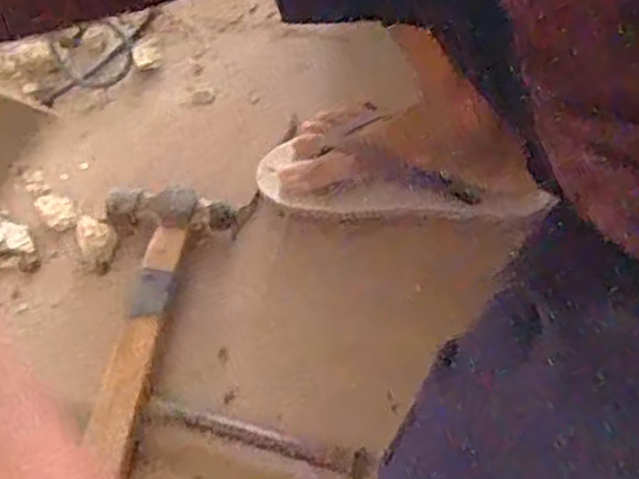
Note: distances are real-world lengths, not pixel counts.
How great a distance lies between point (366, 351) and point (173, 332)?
155mm

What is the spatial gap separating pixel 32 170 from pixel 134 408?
0.255 metres

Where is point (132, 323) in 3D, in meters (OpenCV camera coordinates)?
(-0.145, 0.065, 0.605)

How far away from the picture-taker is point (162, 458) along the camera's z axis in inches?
23.00

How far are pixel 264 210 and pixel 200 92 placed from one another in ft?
0.527

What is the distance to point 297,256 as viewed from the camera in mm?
650

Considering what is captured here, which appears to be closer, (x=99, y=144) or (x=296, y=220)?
(x=296, y=220)

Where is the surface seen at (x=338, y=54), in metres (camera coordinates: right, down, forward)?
(0.018, -0.179, 0.744)

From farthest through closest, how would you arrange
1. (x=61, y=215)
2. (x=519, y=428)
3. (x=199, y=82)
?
(x=199, y=82), (x=61, y=215), (x=519, y=428)

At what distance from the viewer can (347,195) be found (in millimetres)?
658

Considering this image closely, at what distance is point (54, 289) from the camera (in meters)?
0.663

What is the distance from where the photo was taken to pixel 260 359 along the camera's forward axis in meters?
0.630

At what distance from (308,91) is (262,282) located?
20.4cm

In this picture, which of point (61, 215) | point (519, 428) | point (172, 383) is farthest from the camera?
point (61, 215)

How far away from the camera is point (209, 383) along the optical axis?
24.34 inches

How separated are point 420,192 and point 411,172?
1.9 cm

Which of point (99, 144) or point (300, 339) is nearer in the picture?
point (300, 339)

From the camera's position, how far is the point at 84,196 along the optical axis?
694mm

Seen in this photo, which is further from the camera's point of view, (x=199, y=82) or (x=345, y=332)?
(x=199, y=82)

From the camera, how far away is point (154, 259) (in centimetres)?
63.2

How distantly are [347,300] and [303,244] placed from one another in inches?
2.35

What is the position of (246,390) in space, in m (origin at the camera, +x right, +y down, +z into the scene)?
(-0.058, 0.120, 0.620)

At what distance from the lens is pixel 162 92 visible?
74.6cm
